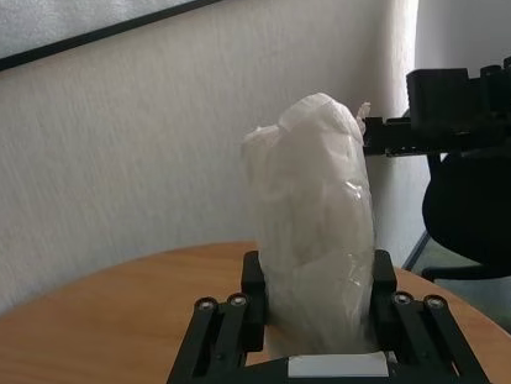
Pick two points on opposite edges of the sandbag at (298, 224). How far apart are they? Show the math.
Physical span ≈ 3.8 cm
Edge pixels: (257, 226), (372, 221)
Apparent span = √((372 − 257)² + (226 − 221)²) = 115 px
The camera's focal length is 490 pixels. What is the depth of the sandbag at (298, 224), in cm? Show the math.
Distance from the camera = focal length × physical span / apparent span = 490 × 3.8 / 115 = 16.2 cm
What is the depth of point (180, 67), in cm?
67.3
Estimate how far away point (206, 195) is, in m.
0.746
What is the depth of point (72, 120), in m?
0.545
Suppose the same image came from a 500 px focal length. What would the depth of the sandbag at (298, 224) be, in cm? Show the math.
Distance from the camera = focal length × physical span / apparent span = 500 × 3.8 / 115 = 16.5 cm
